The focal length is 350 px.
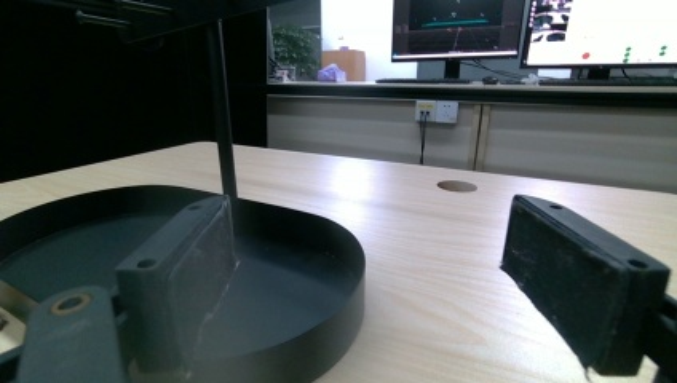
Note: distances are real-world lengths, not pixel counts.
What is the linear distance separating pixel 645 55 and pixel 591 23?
227 millimetres

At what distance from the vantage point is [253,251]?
27.7cm

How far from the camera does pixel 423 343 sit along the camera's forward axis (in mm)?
187

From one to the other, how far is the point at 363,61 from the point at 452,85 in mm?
1107

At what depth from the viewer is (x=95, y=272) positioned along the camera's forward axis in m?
0.249

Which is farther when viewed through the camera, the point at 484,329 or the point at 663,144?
the point at 663,144

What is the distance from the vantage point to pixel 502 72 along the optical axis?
1620 mm

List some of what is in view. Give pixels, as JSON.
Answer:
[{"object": "tray", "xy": [320, 311]}]

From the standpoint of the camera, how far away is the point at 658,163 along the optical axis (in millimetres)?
1115

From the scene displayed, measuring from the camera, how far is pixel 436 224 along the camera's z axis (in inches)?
13.17

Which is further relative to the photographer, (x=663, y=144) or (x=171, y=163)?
(x=663, y=144)

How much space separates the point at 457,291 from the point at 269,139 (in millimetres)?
1694

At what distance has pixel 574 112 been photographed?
1.203 meters

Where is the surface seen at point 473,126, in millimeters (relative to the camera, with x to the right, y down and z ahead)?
(542, -257, 1386)

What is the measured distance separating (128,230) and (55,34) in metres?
0.928

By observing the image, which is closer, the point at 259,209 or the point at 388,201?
the point at 259,209

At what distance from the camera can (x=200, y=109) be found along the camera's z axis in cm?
132.2

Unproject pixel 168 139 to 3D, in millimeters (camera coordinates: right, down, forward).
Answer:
(-593, -180, 1211)
